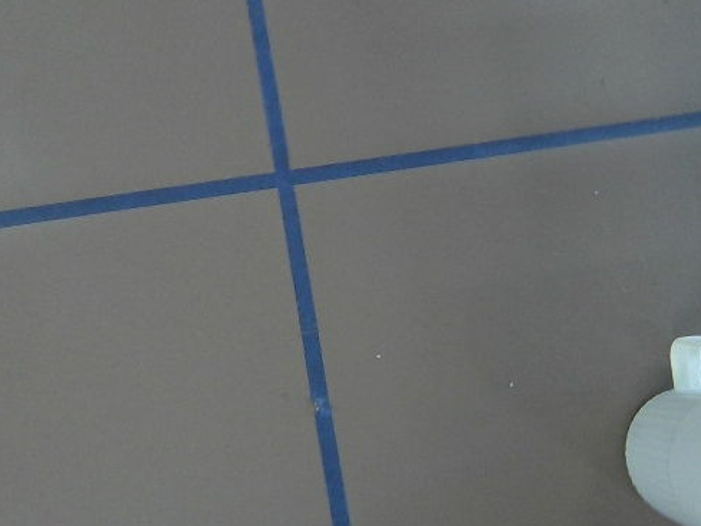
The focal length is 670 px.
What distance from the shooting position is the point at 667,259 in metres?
0.399

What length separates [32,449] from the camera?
1.227ft

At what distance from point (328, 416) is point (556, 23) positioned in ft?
0.919

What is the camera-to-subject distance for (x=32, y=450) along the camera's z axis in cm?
37.4

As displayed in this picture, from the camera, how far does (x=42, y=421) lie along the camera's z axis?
376 mm

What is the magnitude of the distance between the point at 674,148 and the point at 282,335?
0.266 metres

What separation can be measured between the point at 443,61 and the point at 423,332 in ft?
0.552

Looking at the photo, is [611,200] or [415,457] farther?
[611,200]

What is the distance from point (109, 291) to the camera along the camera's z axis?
0.388 meters

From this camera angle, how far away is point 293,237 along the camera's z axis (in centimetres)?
39.5

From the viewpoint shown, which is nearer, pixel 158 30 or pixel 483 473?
pixel 483 473

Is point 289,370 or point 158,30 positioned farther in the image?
point 158,30

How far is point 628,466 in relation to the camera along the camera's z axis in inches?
14.93

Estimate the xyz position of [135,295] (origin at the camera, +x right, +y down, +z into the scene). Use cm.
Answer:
(-12.4, 1.9, 38.8)

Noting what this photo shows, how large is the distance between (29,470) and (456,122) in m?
0.317

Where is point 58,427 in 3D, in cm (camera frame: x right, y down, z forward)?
(-16.3, 9.2, 37.6)

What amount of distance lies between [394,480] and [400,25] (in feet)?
0.899

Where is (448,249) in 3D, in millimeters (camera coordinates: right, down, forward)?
(59, -8, 397)

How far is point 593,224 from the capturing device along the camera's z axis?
401 mm

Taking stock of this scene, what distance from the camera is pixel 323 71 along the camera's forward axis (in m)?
0.411

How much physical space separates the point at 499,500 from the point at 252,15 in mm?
324
